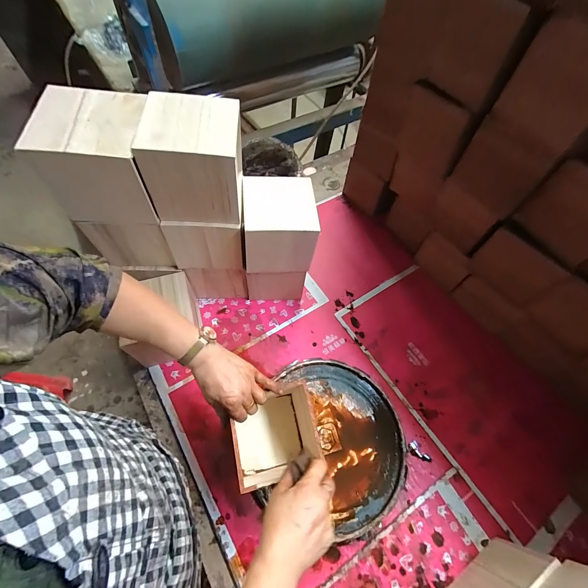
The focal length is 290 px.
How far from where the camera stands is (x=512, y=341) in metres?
0.679

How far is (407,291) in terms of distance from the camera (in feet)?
2.412

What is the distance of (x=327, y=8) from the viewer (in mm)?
708

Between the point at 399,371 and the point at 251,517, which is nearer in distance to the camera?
the point at 251,517

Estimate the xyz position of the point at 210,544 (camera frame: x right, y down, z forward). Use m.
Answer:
(-0.137, 0.412, 0.478)

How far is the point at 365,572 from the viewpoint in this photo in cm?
46.5

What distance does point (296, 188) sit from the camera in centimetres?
54.7

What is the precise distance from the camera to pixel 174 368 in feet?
1.974

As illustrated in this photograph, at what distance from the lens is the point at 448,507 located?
51.6cm

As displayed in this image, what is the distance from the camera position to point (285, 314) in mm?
678

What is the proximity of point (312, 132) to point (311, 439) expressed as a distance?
89.4 cm

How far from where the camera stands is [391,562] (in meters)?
0.474

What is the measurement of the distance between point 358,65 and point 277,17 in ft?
1.637

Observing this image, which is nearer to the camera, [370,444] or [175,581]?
[175,581]

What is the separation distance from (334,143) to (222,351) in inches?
45.65

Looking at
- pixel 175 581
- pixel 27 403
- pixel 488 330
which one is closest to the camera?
pixel 27 403

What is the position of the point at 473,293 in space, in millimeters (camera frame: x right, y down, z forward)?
(444, -1, 719)

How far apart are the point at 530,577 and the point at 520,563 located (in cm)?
3.0

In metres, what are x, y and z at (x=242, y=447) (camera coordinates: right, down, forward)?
(-0.090, 0.270, 0.510)

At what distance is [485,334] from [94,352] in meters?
1.353

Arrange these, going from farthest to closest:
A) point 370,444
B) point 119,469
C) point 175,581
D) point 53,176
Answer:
point 370,444
point 53,176
point 175,581
point 119,469

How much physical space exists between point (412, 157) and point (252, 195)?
367mm
